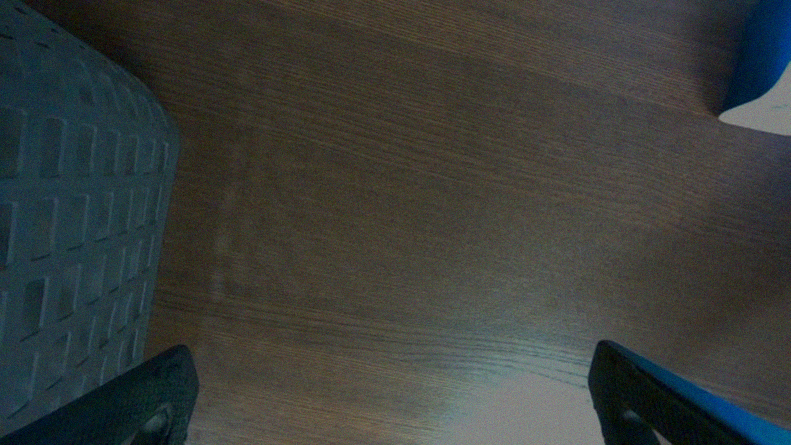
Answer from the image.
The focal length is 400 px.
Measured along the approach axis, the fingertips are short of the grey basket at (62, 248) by 10 cm.
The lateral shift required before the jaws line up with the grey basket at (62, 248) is 16 cm left.
